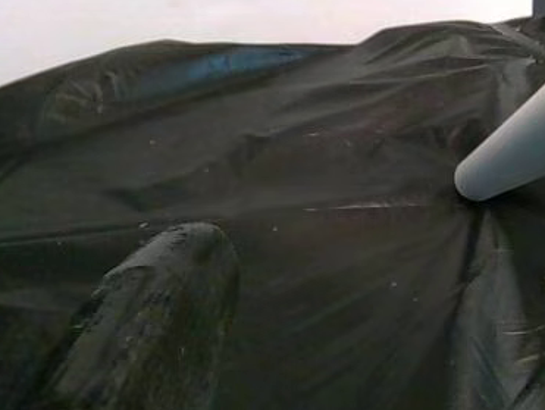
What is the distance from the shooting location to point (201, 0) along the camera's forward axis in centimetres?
57.4

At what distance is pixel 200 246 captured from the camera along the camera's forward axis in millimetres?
91

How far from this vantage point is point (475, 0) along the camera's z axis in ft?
1.710

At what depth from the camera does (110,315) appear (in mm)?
74

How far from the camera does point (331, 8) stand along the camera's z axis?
55.0cm

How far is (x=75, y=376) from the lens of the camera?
6.7 cm

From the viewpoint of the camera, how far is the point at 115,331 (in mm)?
71

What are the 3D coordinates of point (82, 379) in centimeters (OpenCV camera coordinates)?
(-1.9, 1.8, 6.6)

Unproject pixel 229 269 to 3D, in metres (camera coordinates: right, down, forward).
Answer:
(-0.006, 0.010, 0.098)

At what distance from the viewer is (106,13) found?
23.64 inches

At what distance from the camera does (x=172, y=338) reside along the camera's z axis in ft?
0.250

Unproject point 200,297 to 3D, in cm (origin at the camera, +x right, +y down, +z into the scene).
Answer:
(-1.0, 1.2, 8.5)
